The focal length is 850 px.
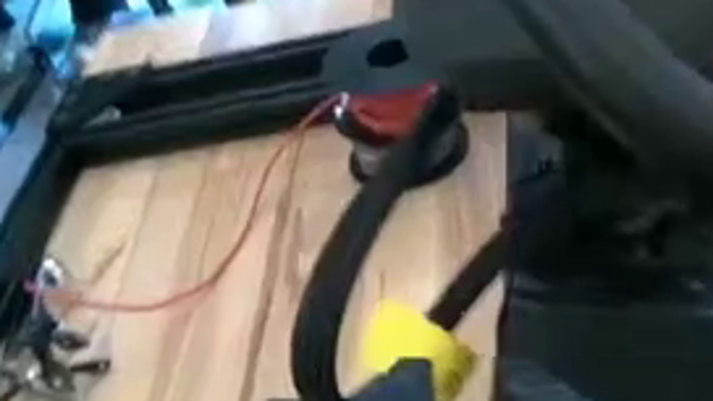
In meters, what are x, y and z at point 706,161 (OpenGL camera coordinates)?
(0.037, 0.004, -0.089)

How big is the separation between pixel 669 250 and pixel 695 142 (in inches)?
3.58

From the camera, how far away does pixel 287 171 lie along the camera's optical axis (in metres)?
0.497

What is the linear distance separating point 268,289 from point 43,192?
18.4 centimetres

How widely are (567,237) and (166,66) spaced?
462 millimetres

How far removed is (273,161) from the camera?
50.6 centimetres

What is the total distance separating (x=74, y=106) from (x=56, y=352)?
23.2cm

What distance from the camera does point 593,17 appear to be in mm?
97

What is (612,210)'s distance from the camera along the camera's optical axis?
17.8 cm

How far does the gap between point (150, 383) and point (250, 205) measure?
4.92 inches

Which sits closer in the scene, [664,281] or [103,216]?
[664,281]

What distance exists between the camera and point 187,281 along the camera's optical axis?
1.462 feet

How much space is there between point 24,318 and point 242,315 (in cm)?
10.3

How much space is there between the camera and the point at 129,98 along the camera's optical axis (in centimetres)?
57.9

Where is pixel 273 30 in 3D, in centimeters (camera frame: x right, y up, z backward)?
(-5.9, 12.3, -62.7)

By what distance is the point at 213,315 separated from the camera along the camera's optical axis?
1.378 feet

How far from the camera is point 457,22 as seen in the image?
0.161 metres

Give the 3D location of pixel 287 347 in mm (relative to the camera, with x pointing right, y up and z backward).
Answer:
(-32, -68, -389)

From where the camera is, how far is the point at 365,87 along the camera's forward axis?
0.420 meters
